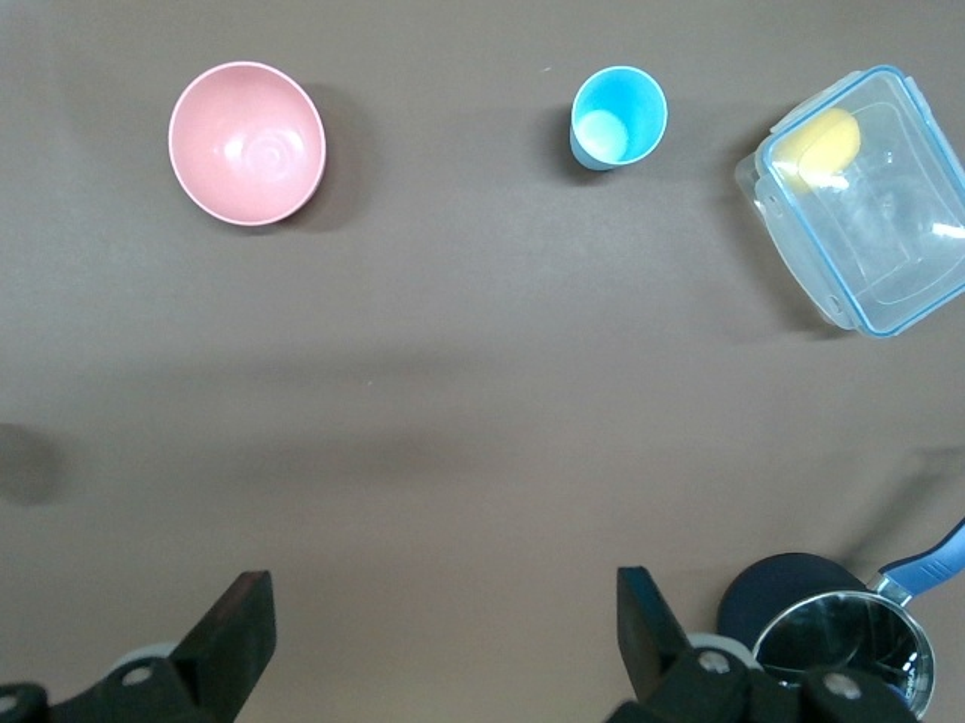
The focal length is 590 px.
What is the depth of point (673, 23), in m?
0.528
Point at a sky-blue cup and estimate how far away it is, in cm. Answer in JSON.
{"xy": [618, 121], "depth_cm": 53.4}
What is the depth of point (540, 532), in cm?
59.7
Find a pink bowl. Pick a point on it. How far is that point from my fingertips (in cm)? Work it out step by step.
Where the fingertips would meet: at (447, 576), depth ≈ 16.4 cm
Pink bowl: at (246, 134), depth ≈ 53.1 cm
Forward = object depth − fingertip depth = 53.1 − 16.4 = 36.7 cm
Right of the fingertips ≈ -20.9 cm
Down from the fingertips ≈ -27.0 cm
Total distance = √(forward² + right² + down²) = √(36.7² + (-20.9)² + (-27.0)²) = 50.1 cm
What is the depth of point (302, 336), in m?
0.571
